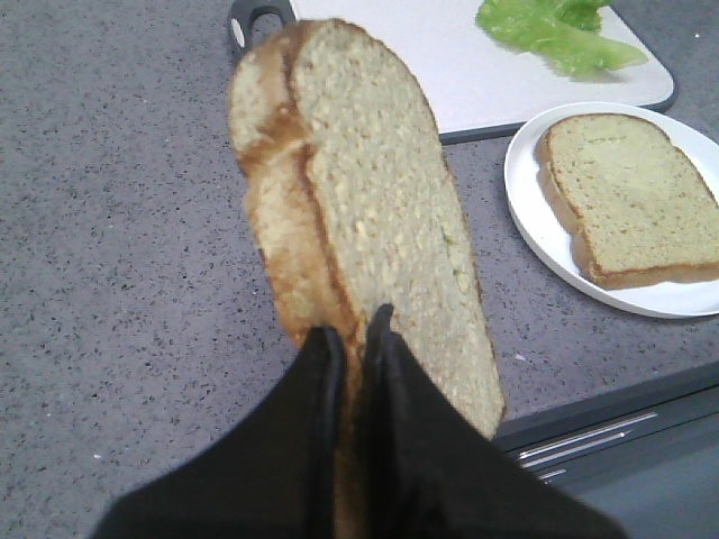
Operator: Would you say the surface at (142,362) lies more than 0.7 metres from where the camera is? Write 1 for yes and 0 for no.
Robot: 0
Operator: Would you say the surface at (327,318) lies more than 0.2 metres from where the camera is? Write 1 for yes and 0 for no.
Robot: 0
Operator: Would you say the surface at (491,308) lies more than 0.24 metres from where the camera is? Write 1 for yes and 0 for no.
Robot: 1
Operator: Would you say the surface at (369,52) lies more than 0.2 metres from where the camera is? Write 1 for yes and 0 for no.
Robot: 0
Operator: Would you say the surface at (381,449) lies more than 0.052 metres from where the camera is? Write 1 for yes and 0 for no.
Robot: 1
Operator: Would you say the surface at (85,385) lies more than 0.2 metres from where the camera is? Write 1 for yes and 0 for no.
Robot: 1
